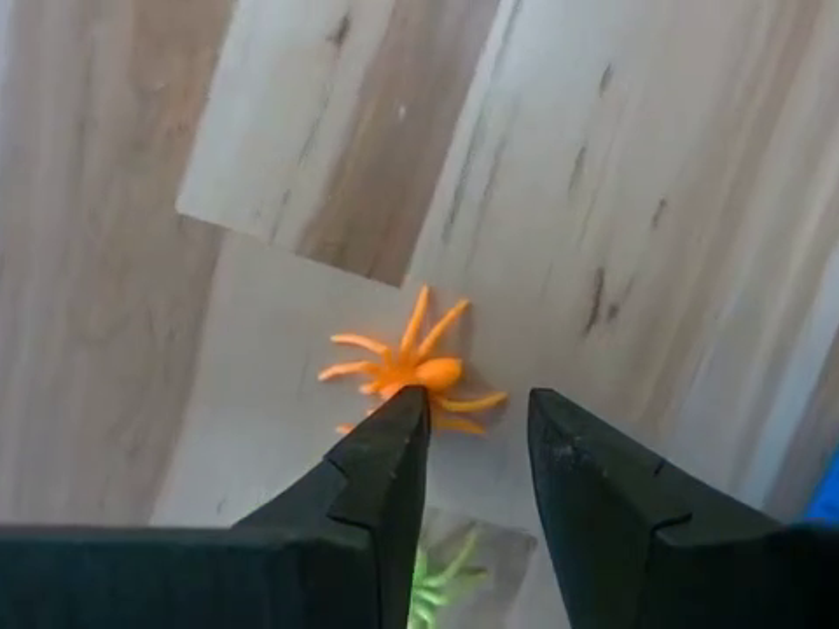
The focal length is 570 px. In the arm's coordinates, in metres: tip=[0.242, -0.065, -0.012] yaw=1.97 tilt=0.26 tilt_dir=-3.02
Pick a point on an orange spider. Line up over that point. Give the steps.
Orange spider: pixel (409, 369)
Spot straight below the gripper: (481, 415)
Gap right in the picture ≈ -0.014 m
Gap up in the picture ≈ 0.009 m
Picture right, in the arm's axes = (cos(yaw), sin(yaw)) = (cos(1.97), sin(1.97)) = (-0.389, 0.921)
Picture up, in the arm's axes = (-sin(yaw), cos(yaw)) = (-0.921, -0.389)
Move = gap right × picture right + gap up × picture up = -0.014 × (-0.389, 0.921) + 0.009 × (-0.921, -0.389) = (-0.003, -0.016) m
Target = tip + move = (0.242, -0.065) + (-0.003, -0.016) = (0.239, -0.081) m
Distance to move = √((-0.003)² + (-0.016)²) = 0.016 m
Already lined up (within 0.02 m)? 0.016 < 0.02, so yes
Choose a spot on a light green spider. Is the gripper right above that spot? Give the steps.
Light green spider: pixel (448, 584)
Spot straight below the gripper: (481, 415)
Gap right in the picture ≈ -0.007 m
Gap up in the picture ≈ -0.036 m
Picture right, in the arm's axes = (cos(yaw), sin(yaw)) = (cos(1.97), sin(1.97)) = (-0.389, 0.921)
Picture up, in the arm's axes = (-sin(yaw), cos(yaw)) = (-0.921, -0.389)
Move = gap right × picture right + gap up × picture up = -0.007 × (-0.389, 0.921) + (-0.036) × (-0.921, -0.389) = (0.036, 0.008) m
Target = tip + move = (0.242, -0.065) + (0.036, 0.008) = (0.278, -0.057) m
Distance to move = √(0.036² + 0.008²) = 0.037 m
Lined up (within 0.02 m)? 0.037 ≥ 0.02, so no
